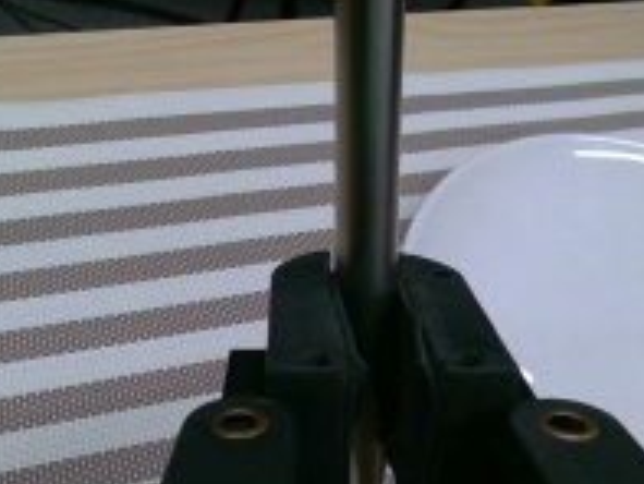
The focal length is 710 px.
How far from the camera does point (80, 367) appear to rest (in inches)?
8.28

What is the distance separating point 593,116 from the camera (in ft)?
1.101

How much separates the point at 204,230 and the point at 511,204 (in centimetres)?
11.6

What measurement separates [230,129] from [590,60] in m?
0.195

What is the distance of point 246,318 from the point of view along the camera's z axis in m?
0.232

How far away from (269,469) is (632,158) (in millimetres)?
269

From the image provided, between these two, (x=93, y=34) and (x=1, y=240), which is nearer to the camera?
(x=1, y=240)

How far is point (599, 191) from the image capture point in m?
0.287

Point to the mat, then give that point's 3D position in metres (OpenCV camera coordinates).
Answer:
(102, 266), at (-0.073, 0.008, 0.235)

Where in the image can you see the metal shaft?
[367, 86]

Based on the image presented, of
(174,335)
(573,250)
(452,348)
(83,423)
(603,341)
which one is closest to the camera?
(452,348)

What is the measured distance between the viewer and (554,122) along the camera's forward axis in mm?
328

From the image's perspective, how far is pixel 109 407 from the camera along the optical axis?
0.204 metres

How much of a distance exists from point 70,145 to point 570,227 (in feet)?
0.633

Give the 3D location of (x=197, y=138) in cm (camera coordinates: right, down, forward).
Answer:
(-4.9, -4.0, 28.2)

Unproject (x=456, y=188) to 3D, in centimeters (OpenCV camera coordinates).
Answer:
(4.9, -1.9, 26.4)

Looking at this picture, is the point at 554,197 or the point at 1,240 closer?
the point at 1,240

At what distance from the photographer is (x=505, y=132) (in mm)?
318

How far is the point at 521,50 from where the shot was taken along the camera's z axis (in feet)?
1.187
